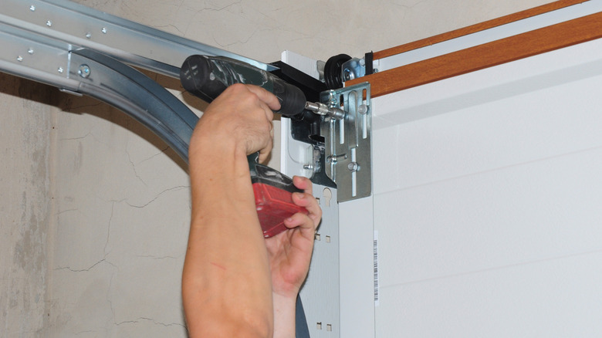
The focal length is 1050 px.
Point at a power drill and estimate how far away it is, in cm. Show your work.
Position in the image: (291, 104)
Opposite edges: (220, 56), (285, 229)
Size in the image = sqrt((285 - 220)^2 + (229 - 56)^2) = 185 px
Physical size ≈ 22.0 cm
Distance = focal length * physical size / size in the image = 1050 * 22.0 / 185 = 124.9 cm
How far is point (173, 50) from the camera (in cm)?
135.6
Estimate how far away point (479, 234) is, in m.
1.318
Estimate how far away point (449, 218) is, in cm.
134.8
